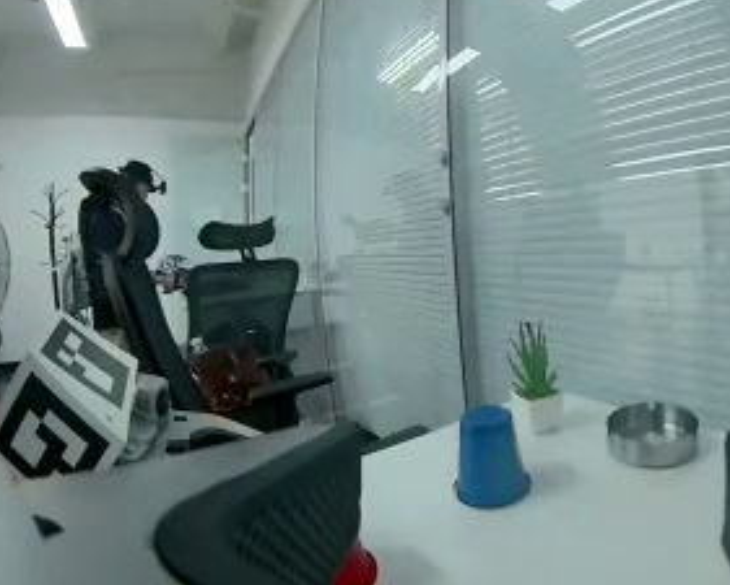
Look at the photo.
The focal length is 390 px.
**Question:** please estimate depth for pixel (x=663, y=555)
Answer in millimeters.
**Answer:** 196 mm.

**Question:** Based on this photo, what's the distance between pixel (x=515, y=448) and the blue cup at (x=492, y=456)? Answer in millimeters.
**Answer:** 26 mm.

**Question:** How far away does the blue cup at (x=492, y=456) sit from the point where this was shot? Answer in millimeters.
**Answer:** 315 mm.

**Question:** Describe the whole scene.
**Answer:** This is an office with glass partitions, blinds and a black office chair with a headrest. On a white table are a blue upside-down cup, a small potted plant and a metal ashtray, with part of a dark gripper in front. A cube with black-and-white markers is on the left, and a person in dark clothing and a hat appears to be in the background.

**Question:** Judging from the image, how far is pixel (x=190, y=313) from pixel (x=300, y=448)? Answer in millimeters.
**Answer:** 1833 mm.

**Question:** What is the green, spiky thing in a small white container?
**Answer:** A small potted plant

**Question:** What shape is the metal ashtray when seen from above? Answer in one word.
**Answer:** Round

